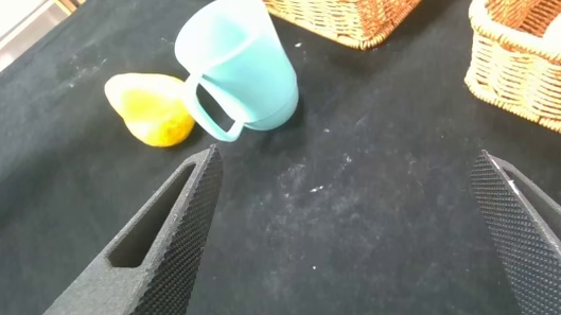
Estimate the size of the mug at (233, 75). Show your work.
Real size ≈ 11.1 cm
Edge pixels: (203, 8), (258, 130)
Size in pixels = √((258 - 203)² + (130 - 8)²) = 134 px
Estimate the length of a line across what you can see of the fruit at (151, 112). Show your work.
Real size ≈ 7.1 cm
Edge pixels: (140, 73), (161, 147)
Size in pixels = √((161 - 140)² + (147 - 73)²) = 77 px
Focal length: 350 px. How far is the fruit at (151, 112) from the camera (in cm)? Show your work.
Distance from the camera = focal length × real size / size in pixels = 350 × 7.1 / 77 = 32.3 cm
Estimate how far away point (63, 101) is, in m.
0.478
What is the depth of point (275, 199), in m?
0.293
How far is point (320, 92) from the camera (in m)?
0.334
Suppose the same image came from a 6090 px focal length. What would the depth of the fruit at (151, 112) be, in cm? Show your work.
Distance from the camera = focal length × real size / size in pixels = 6090 × 7.1 / 77 = 561.5 cm
